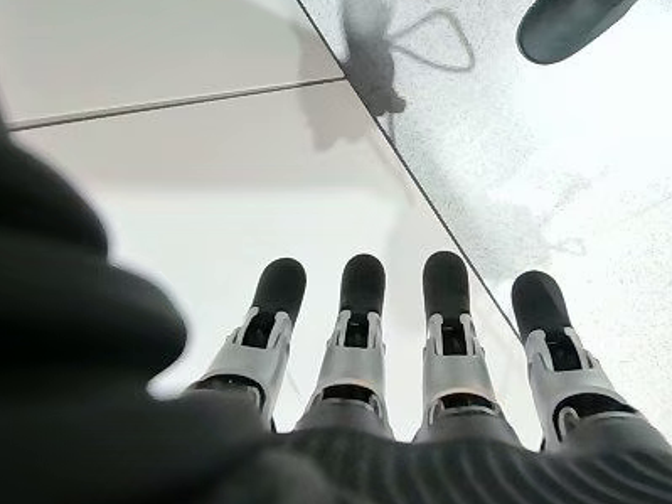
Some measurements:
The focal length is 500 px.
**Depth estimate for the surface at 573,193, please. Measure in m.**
Roughly 0.535 m.

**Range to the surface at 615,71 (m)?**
Roughly 0.490 m.

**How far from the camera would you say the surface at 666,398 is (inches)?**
Roughly 22.4 in.

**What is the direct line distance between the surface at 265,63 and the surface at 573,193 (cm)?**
Roughly 35.8 cm.

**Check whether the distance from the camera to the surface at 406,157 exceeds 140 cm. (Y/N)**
N.

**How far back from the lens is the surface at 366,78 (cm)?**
Roughly 56.2 cm.

